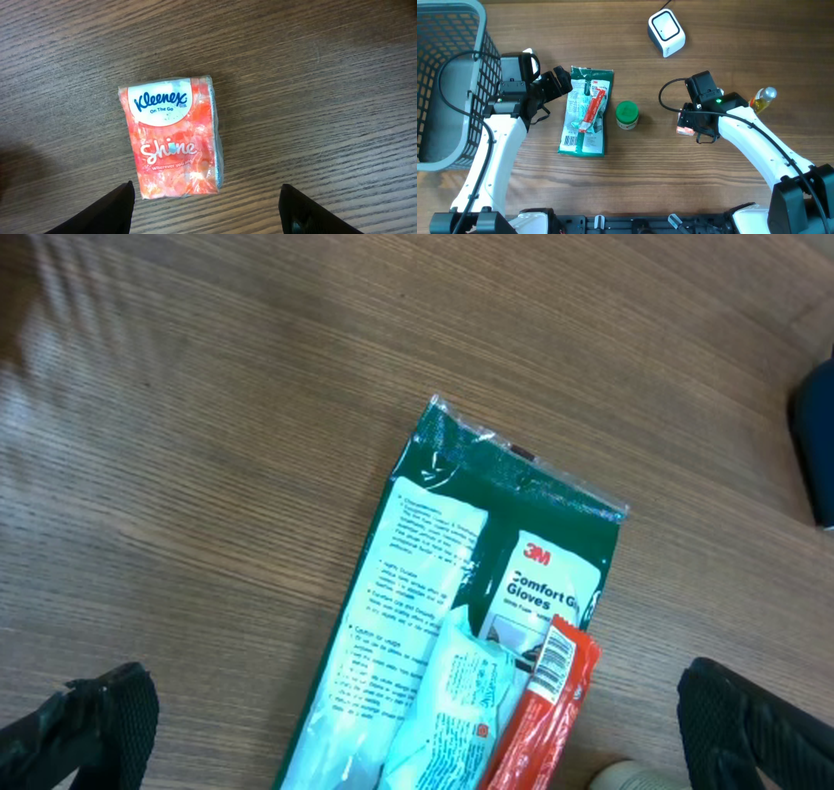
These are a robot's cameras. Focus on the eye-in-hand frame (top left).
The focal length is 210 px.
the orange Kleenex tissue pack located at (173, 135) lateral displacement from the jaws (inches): left: 0.8
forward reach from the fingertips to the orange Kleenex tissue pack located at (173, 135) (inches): 1.4
